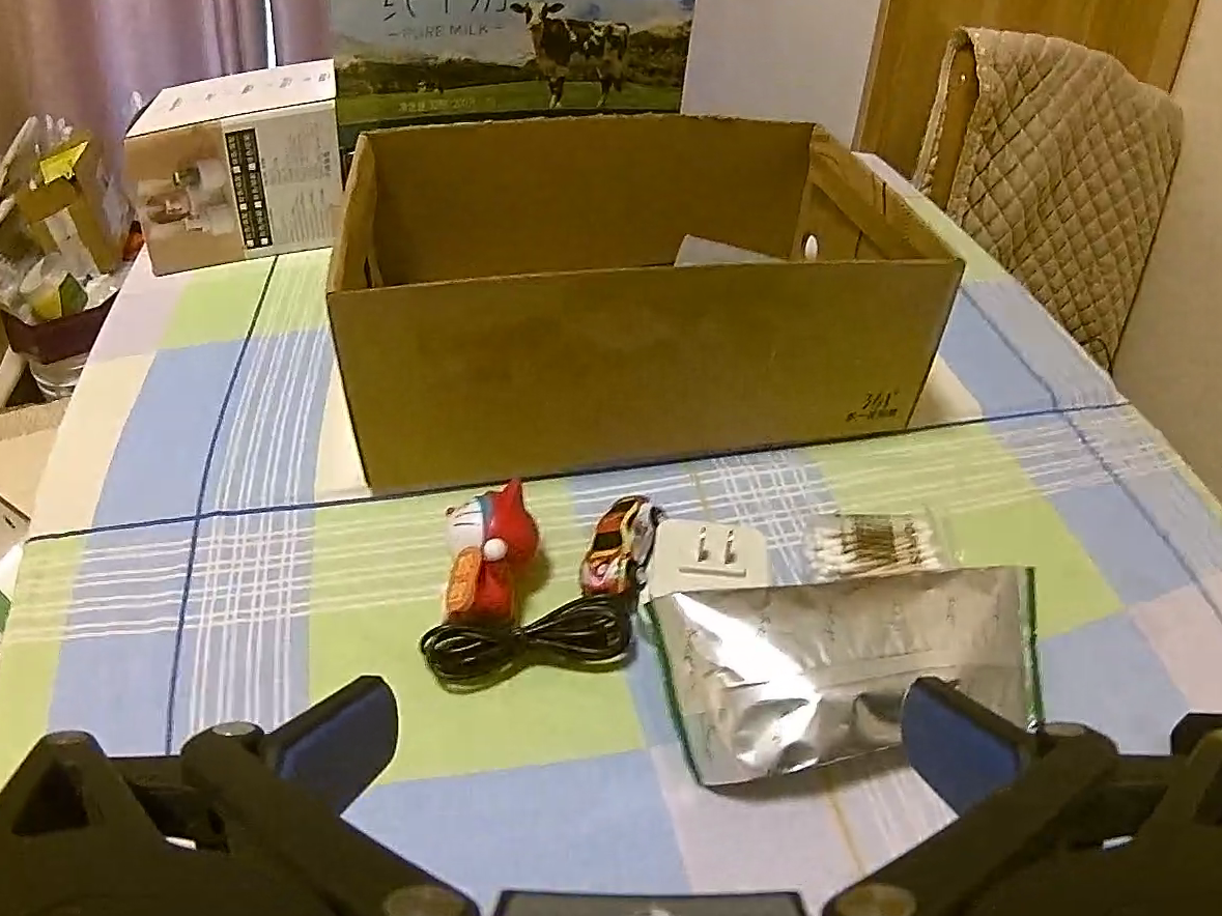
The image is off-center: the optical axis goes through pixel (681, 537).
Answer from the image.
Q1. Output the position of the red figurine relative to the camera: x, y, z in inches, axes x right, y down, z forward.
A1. [-2.9, 0.7, 13.8]

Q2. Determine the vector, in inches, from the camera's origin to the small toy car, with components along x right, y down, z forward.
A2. [-0.7, 1.4, 14.3]

